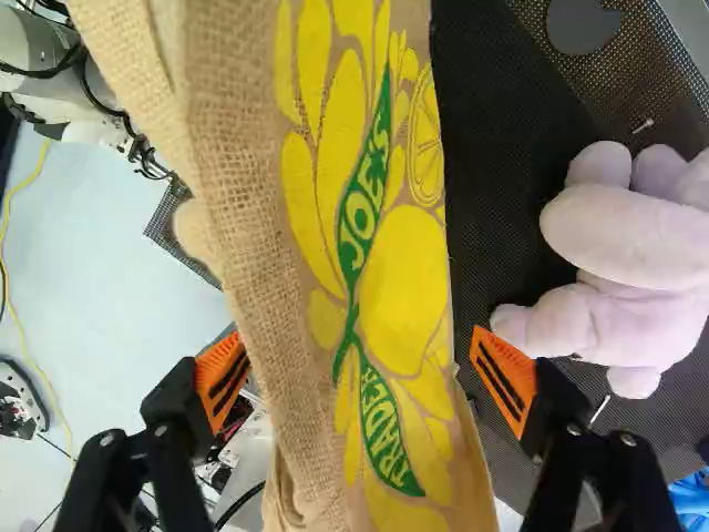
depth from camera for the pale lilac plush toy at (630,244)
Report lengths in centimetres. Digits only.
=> 21.5
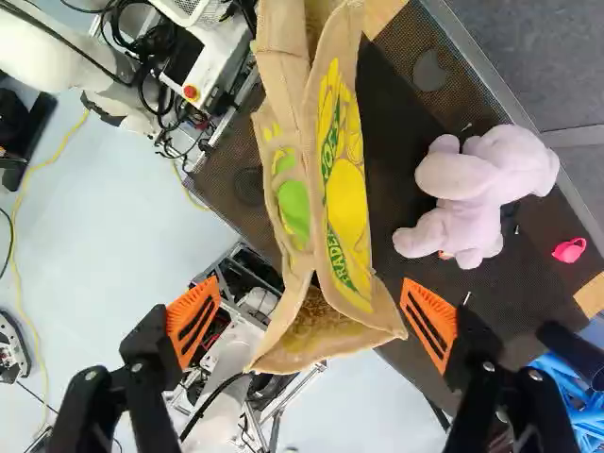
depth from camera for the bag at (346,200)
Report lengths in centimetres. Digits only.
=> 41.7
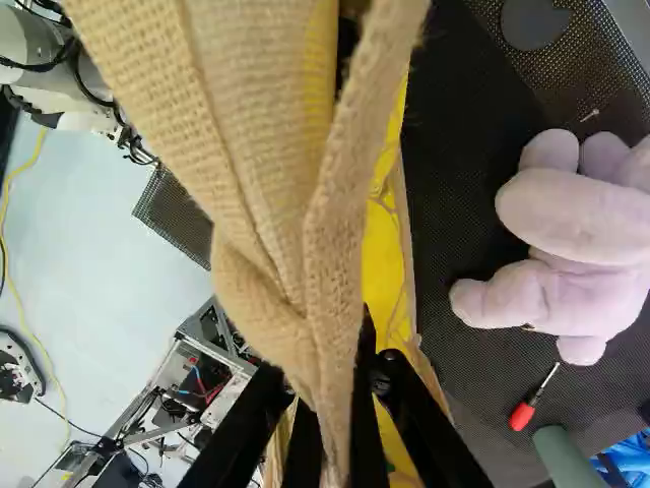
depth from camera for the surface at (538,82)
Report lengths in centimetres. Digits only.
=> 28.5
